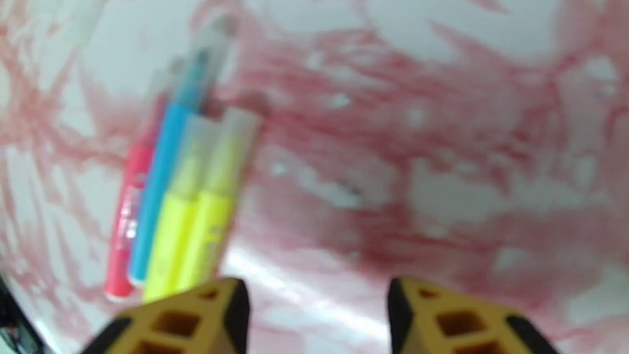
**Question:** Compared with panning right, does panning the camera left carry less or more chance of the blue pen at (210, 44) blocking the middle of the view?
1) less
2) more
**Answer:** 2

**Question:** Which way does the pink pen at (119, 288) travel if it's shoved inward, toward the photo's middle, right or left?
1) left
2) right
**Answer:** 2

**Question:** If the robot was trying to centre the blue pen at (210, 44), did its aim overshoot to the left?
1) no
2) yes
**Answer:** 1

